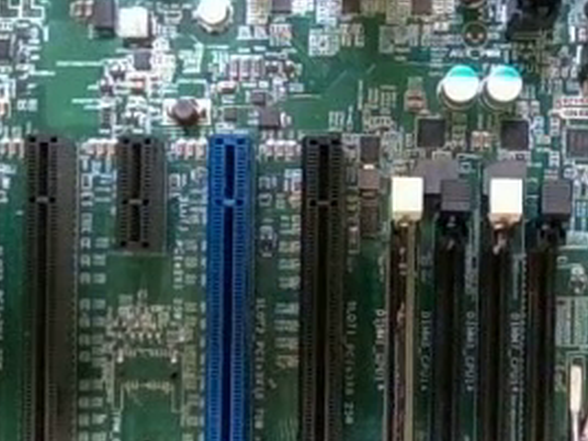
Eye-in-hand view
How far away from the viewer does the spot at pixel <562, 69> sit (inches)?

7.7 inches

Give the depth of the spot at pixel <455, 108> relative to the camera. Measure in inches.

7.7 inches

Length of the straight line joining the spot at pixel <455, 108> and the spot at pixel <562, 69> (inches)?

1.0 inches

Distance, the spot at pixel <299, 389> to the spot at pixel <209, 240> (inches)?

1.5 inches

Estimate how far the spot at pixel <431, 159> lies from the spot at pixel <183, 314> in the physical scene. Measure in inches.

2.6 inches

